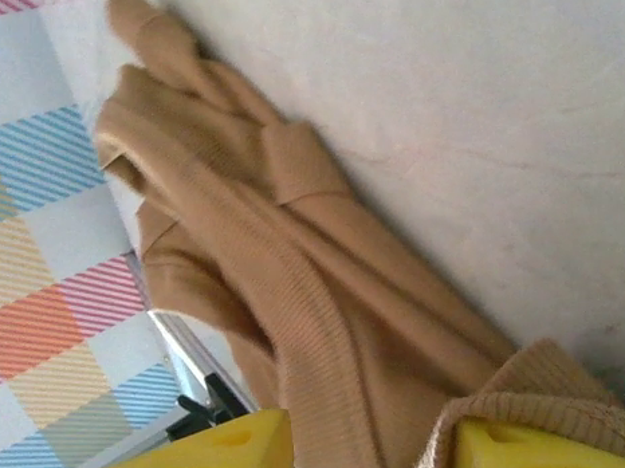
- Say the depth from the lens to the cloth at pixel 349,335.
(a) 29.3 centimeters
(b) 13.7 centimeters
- b
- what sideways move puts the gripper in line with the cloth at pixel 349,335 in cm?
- Left by 0.4 centimeters.
